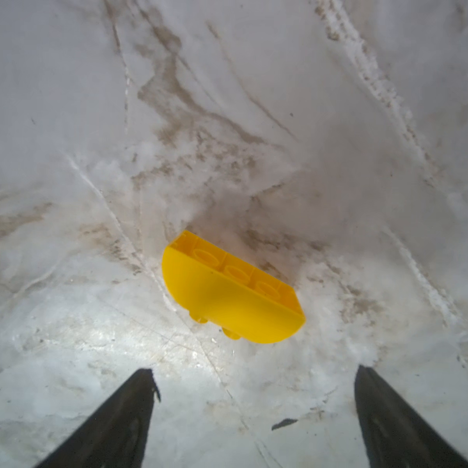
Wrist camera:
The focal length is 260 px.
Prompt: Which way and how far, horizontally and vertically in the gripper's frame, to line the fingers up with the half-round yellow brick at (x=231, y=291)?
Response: Left by 1.0 centimeters, up by 2.0 centimeters.

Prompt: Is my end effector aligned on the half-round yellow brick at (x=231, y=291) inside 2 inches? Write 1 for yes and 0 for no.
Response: 1

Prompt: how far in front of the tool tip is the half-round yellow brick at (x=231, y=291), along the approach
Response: Approximately 2.2 centimeters.

